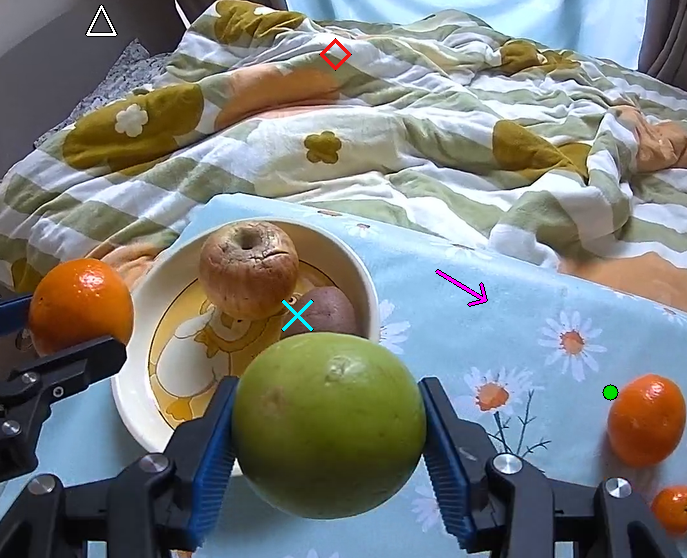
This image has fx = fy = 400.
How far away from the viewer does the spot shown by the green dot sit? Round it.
approx. 22 centimeters

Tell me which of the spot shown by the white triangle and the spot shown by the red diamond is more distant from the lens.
the spot shown by the white triangle

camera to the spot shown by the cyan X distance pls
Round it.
approx. 25 centimeters

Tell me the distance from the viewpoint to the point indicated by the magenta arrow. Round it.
approx. 28 centimeters

